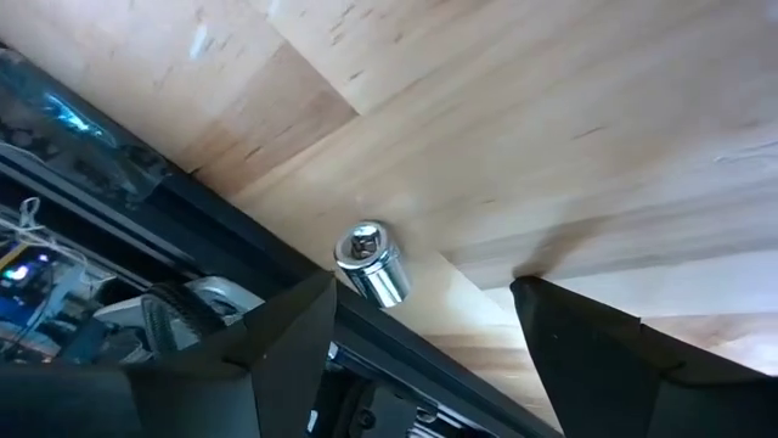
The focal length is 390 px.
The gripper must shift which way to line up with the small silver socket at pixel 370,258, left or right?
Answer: Pretty sure it's left.
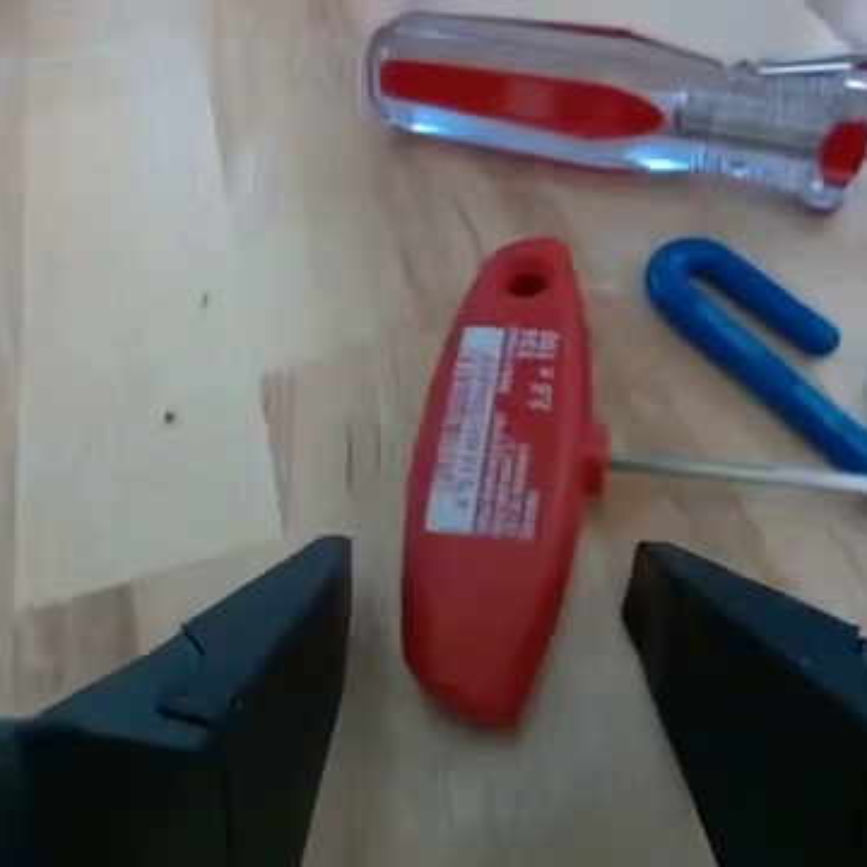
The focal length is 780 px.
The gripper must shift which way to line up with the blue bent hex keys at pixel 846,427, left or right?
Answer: Pretty sure it's right.
